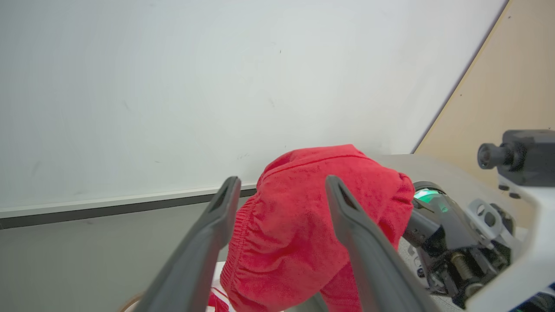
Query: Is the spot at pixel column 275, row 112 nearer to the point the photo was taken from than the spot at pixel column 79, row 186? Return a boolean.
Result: False
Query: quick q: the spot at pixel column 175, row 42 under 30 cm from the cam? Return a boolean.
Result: False
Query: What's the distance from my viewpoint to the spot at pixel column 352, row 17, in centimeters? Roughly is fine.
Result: 76
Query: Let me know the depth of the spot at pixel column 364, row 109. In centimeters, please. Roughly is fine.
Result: 108
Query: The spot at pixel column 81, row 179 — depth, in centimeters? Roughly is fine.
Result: 56
